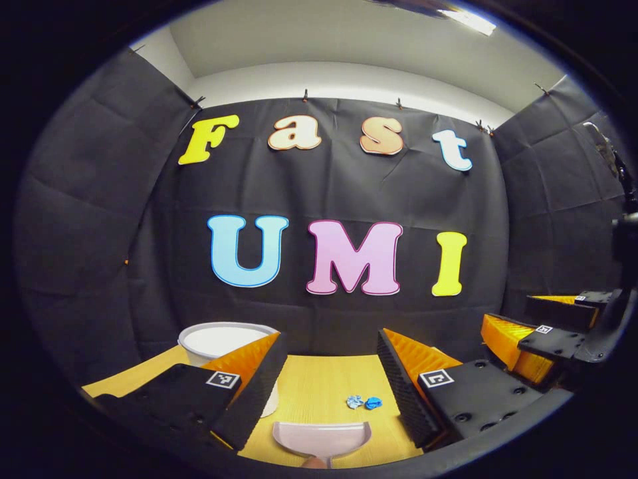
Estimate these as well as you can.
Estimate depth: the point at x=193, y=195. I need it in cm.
78.9 centimetres
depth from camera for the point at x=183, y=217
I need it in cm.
78.1 centimetres
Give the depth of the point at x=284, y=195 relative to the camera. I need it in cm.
76.8 centimetres
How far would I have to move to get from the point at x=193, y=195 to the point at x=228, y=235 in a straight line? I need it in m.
0.290 metres
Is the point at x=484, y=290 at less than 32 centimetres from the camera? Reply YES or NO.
NO
